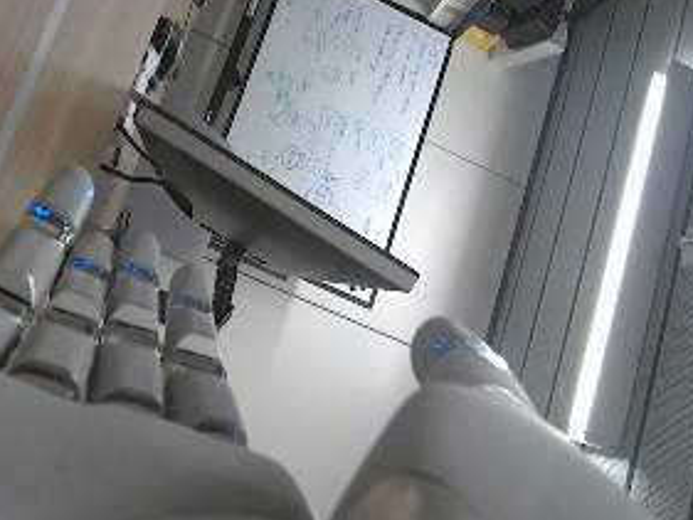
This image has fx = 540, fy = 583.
- Estimate the distance between the camera and point x=654, y=30. Measure in m. Reply in plain English.
- Depth: 2.34 meters.
- By how much does the camera's distance to point x=662, y=242 exceed its distance to point x=67, y=48? Measure in m. Reply in plain English.
- I'd say 1.62 meters.
- Range to point x=302, y=60? Measure in m. Reply in plain English.
- That's 2.09 meters.
- Answer this for the image: point x=464, y=166 closer to the camera than point x=324, y=146? True or false?
- false
- Can you tell how far point x=131, y=1 is from the camera? Measure in m. Reply in plain English.
- It's 0.44 meters away.
- Can you estimate how far point x=464, y=166 is from point x=131, y=1? Measure in m. Reply in plain English.
- Estimated: 2.29 meters.
- How much is the distance from point x=662, y=242 to point x=324, y=146? Measure in m. Reply in plain English.
- About 1.12 meters.
